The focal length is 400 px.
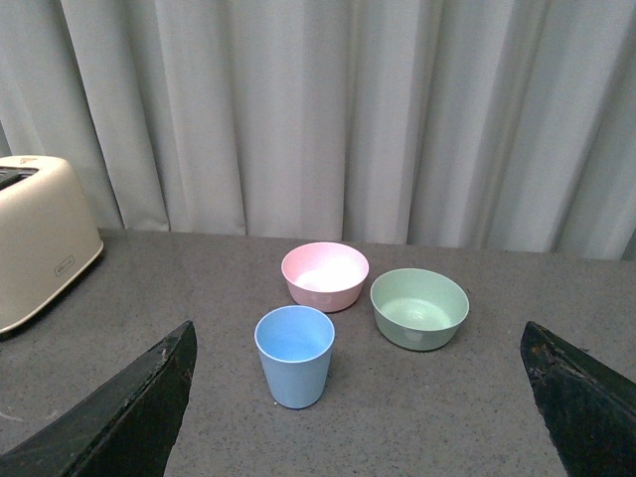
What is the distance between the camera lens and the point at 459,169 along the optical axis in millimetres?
631

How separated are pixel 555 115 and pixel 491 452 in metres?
0.476

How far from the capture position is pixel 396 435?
0.378m

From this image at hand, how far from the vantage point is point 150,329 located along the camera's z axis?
501 mm

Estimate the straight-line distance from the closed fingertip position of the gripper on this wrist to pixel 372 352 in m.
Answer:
0.387

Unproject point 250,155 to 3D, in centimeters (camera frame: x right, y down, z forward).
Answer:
(-11.0, -14.2, 64.2)

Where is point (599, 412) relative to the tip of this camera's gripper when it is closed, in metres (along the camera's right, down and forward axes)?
(0.046, 0.010, -0.025)

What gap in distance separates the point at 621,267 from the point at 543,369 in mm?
692

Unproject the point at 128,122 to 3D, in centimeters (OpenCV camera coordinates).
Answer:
(-29.0, -18.4, 59.9)

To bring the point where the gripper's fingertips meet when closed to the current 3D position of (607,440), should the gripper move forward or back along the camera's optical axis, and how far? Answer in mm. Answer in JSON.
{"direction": "back", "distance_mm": 27}

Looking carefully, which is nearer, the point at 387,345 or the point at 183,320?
the point at 387,345

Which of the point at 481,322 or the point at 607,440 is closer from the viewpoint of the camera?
the point at 607,440

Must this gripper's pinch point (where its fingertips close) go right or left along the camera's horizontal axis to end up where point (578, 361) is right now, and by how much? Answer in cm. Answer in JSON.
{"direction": "right", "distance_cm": 4.7}

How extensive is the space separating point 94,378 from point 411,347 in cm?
36.0

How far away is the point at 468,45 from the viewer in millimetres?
548

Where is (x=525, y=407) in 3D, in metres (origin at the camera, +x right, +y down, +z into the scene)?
(0.213, 0.170, 0.405)

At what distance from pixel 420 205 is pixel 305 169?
0.214 metres

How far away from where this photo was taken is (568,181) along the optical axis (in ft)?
2.001

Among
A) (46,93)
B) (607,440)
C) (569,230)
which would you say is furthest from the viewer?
(569,230)

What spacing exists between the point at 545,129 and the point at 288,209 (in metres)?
0.417

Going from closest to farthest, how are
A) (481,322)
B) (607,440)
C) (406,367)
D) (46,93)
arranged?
(607,440) → (406,367) → (481,322) → (46,93)

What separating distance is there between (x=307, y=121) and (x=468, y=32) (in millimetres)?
253

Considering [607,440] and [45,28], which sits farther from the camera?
[45,28]

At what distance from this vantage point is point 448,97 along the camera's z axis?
594 millimetres

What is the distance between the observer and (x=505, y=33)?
0.513 meters

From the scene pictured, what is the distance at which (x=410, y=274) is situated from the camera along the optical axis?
53.7 cm

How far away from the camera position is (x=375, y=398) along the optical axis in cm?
41.3
